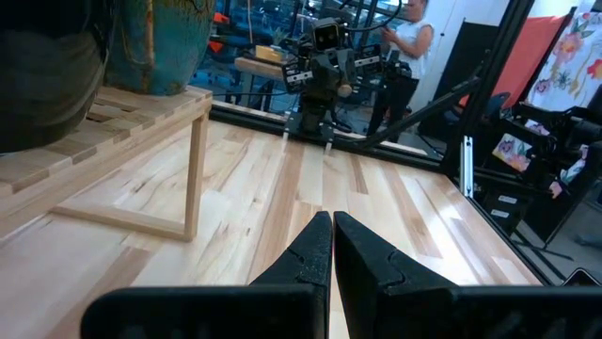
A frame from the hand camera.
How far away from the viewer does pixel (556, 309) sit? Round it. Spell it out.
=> four centimetres
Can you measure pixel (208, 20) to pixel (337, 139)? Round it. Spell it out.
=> fifty-six centimetres
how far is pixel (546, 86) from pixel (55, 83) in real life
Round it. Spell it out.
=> four hundred twelve centimetres
